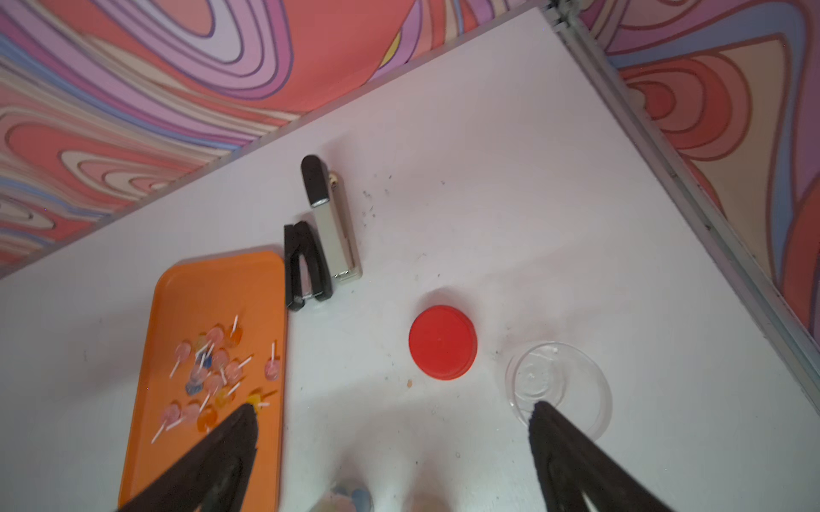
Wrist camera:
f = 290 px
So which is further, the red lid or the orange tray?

The orange tray.

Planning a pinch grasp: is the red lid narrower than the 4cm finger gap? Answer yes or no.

No.

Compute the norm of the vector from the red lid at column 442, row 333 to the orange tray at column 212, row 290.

About 34.0cm.

